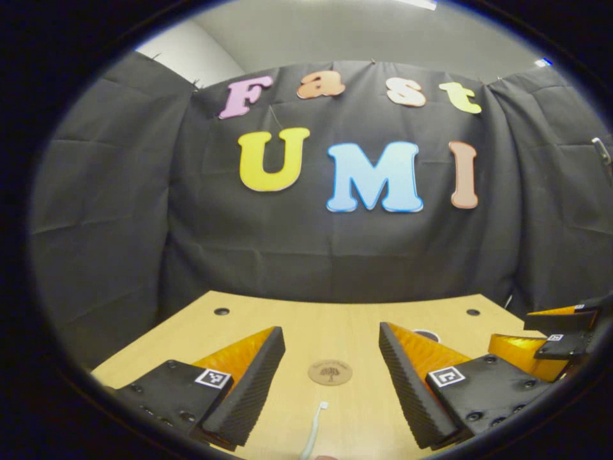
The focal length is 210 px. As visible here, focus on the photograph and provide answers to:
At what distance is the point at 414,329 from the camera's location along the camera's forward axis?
49.8 cm

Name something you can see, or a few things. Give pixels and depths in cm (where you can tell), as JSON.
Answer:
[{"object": "round brown coaster", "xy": [329, 372], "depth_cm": 36.0}, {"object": "white toothbrush", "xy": [314, 432]}, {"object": "wooden desktop", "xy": [281, 320], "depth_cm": 60.9}]

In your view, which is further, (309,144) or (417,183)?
(309,144)

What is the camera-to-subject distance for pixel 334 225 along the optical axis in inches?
35.09

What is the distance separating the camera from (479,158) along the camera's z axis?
0.655 metres

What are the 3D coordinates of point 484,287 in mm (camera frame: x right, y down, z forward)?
(911, 343, 707)

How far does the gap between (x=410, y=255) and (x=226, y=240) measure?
883 mm

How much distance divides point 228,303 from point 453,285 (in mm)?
1023

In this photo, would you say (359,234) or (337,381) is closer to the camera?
(337,381)

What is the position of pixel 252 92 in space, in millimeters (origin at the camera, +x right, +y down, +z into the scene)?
(-396, -1019, 1011)

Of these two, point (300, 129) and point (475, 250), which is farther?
point (300, 129)

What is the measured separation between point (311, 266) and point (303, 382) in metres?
0.616

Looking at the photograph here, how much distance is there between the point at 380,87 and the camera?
790mm

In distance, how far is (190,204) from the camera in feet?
3.243

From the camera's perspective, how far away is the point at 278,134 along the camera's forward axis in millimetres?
965

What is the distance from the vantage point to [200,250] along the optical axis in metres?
0.975

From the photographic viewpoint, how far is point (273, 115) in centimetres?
97.4

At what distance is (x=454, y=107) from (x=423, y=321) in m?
1.184
